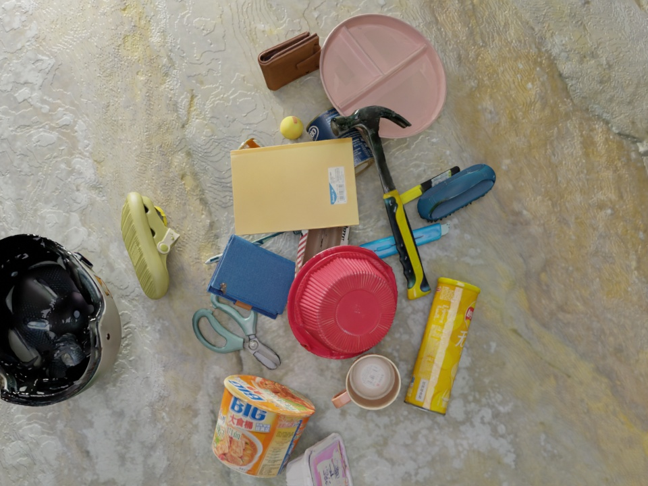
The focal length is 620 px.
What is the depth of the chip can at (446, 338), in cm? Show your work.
Edges: (459, 280), (424, 409)
Actual size across the line of sight ≈ 21.5 cm
Size in pixels = √((459 - 424)² + (409 - 280)²) = 134 px
Depth = focal length × actual size / size in pixels = 620 × 21.5 / 134 = 99.5 cm
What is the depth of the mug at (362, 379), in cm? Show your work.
Edges: (333, 397), (396, 397)
Actual size across the line of sight ≈ 10.1 cm
Size in pixels = 396 - 333 = 63 px
Depth = focal length × actual size / size in pixels = 620 × 10.1 / 63 = 99.4 cm
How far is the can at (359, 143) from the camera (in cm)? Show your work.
Edges: (316, 117), (367, 167)
Actual size across the line of sight ≈ 12.2 cm
Size in pixels = √((367 - 316)² + (167 - 117)²) = 71 px
Depth = focal length × actual size / size in pixels = 620 × 12.2 / 71 = 106.5 cm
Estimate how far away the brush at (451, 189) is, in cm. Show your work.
Edges: (418, 213), (493, 170)
Actual size across the line of sight ≈ 14.4 cm
Size in pixels = √((493 - 418)² + (213 - 170)²) = 86 px
Depth = focal length × actual size / size in pixels = 620 × 14.4 / 86 = 103.8 cm
